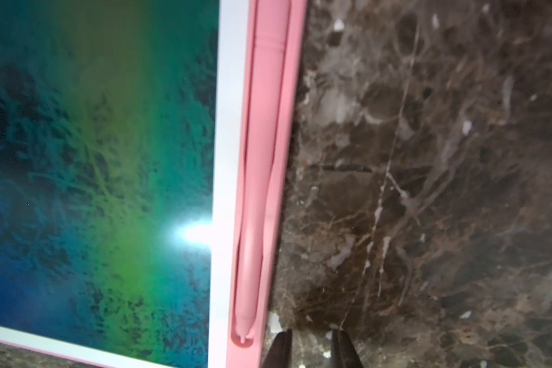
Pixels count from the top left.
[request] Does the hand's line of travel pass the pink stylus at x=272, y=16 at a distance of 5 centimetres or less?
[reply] No.
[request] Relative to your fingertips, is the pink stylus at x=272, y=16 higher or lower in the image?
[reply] Higher.
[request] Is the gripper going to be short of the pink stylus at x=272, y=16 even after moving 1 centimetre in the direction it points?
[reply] Yes.
